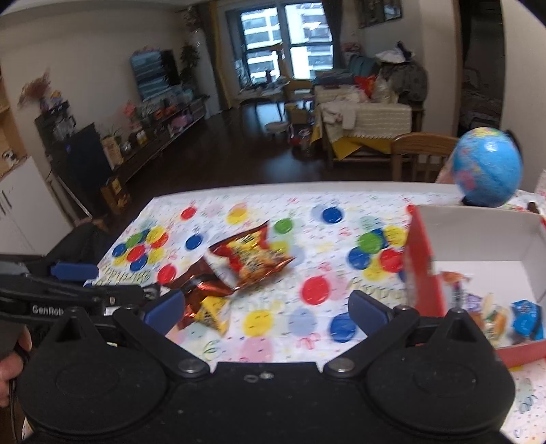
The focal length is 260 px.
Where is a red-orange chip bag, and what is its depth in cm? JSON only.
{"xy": [253, 259], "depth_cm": 36.0}
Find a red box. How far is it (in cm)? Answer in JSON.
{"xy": [482, 252], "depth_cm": 31.7}
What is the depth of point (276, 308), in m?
0.352
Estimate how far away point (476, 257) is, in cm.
32.7
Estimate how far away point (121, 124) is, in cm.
252.5
